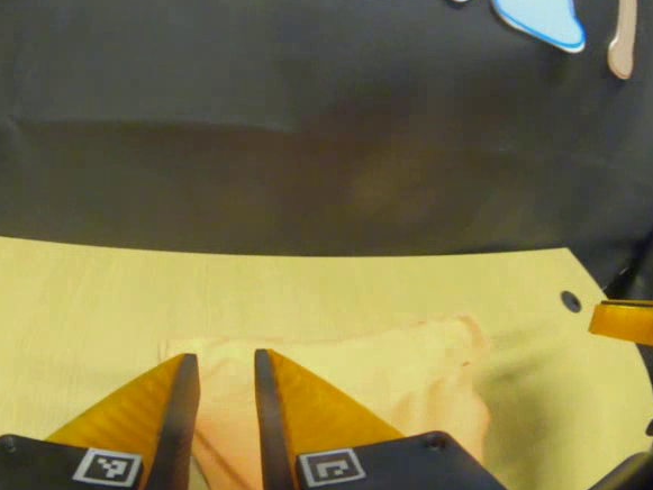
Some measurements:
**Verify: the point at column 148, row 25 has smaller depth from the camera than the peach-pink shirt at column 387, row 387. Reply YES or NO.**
YES

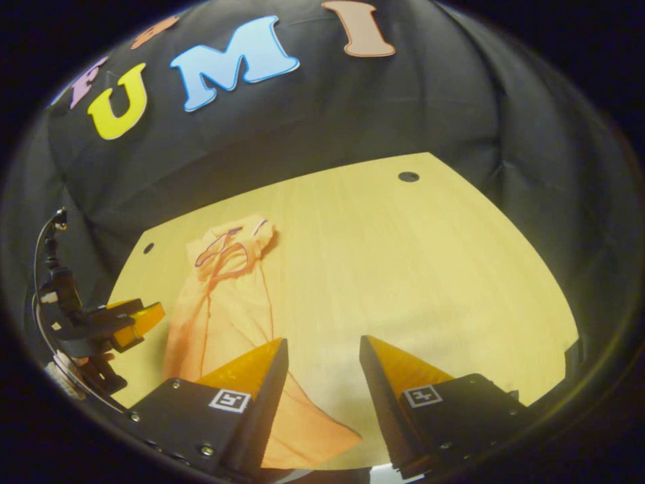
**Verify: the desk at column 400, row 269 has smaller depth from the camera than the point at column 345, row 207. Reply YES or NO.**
YES

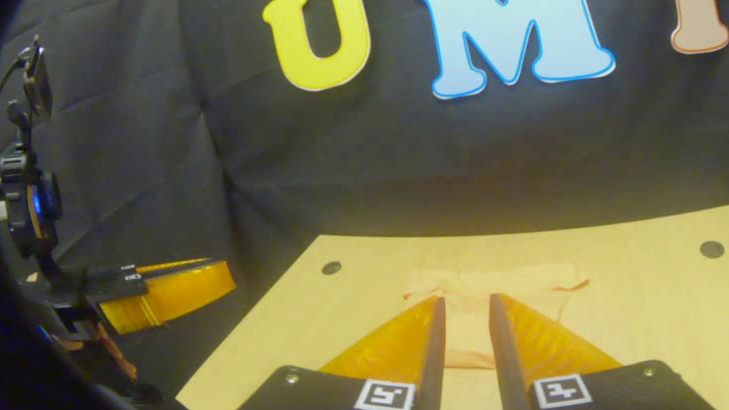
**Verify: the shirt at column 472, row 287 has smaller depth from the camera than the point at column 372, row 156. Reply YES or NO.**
YES

